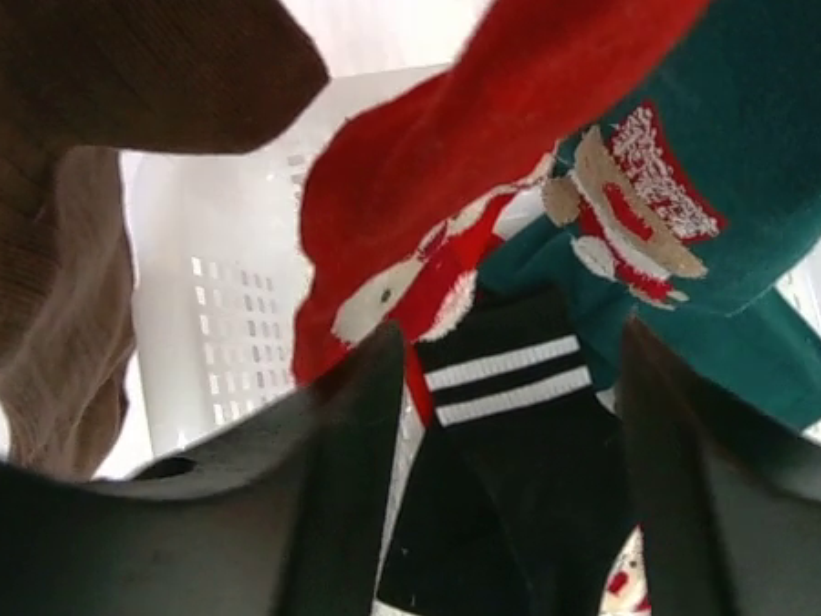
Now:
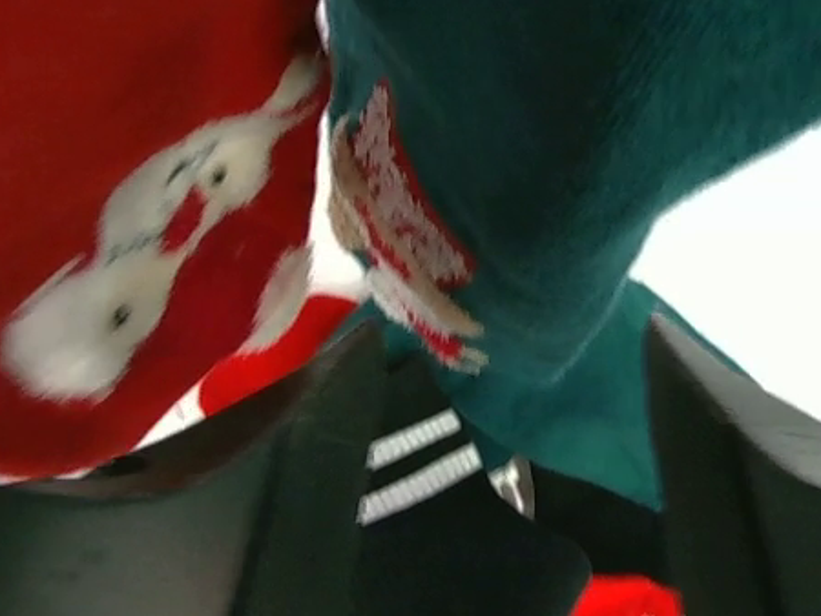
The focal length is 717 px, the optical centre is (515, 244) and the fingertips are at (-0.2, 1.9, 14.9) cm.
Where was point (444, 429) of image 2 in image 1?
[566, 349]
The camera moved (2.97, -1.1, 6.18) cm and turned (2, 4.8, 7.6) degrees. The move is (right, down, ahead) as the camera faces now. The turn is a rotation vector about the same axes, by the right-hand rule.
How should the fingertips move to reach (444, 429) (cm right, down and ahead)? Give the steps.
Same point in image 1: (566, 349)
Lens distortion: small
With the camera's turn undone = (566, 349) rotated by (-2, -4.8, -7.6) degrees = (521, 371)
Disparity in x = 521 - 444 = 77 px
Pixels from centre = 521 - 515 = 6 px
Depth = (focal length * move right - pixels from centre * move ahead) / disparity = (717 * 2.97 - 6 * 6.18) / 77 = (2129.49 - 37.08) / 77 = 2092.41 / 77 = 27.2 cm
Right of the camera = (x - centre x) * depth / focal length = (444 - 515) * 27.2 / 717 = -2.7 cm
Down from the camera = (y - centre y) * depth / focal length = (429 - 244) * 27.2 / 717 = 7.0 cm
From the fingertips = (right, down, depth) - fingertips = (-2.7, 7.0, 27.2) - (-0.2, 1.9, 14.9) = (-2.5, 5.1, 12.3) cm
If I closed now, would that point be between the fingertips? no
